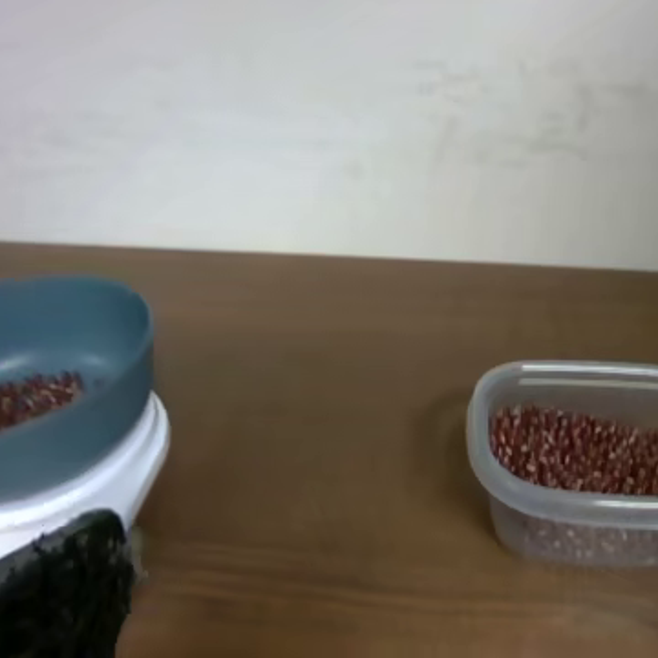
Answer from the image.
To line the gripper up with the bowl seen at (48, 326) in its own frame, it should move 0.258 metres to the left and 0.097 metres down.
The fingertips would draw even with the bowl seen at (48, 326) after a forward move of 0.297 metres.
